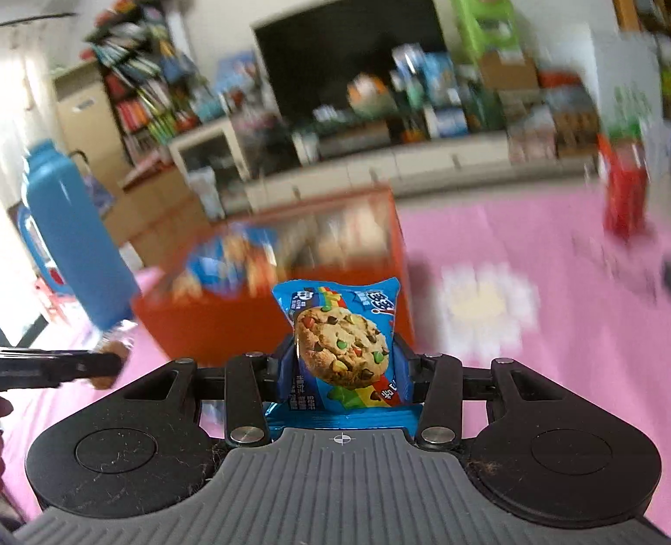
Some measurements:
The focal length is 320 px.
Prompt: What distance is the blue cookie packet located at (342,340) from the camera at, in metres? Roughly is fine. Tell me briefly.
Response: About 0.12 meters from the camera.

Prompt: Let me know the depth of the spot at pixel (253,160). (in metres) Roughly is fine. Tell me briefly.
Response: Estimated at 1.76 meters.

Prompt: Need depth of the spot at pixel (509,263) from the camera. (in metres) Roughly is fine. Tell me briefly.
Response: About 0.35 meters from the camera.

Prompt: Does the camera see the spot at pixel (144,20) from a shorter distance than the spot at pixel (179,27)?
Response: yep

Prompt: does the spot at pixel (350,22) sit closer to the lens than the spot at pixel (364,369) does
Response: nope

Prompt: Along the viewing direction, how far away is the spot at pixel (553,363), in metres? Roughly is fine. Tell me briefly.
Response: Roughly 0.23 meters.

